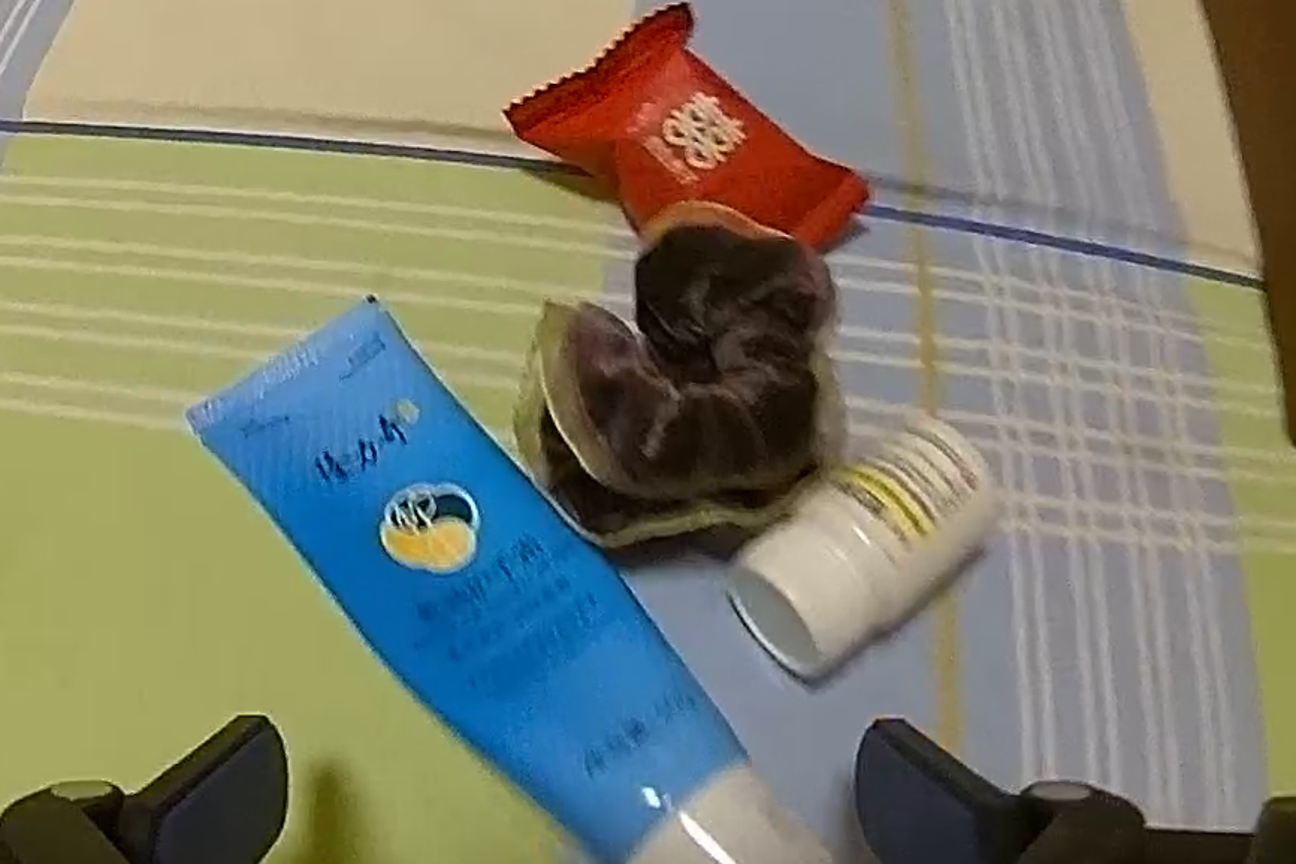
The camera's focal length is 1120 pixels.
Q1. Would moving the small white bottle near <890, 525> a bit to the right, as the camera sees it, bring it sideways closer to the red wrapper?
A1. no

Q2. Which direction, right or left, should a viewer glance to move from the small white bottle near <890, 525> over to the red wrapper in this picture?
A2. left

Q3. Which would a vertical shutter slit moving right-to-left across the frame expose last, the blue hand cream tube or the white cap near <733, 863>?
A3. the blue hand cream tube

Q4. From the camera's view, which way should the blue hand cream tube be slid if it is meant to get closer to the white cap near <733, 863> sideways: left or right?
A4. right

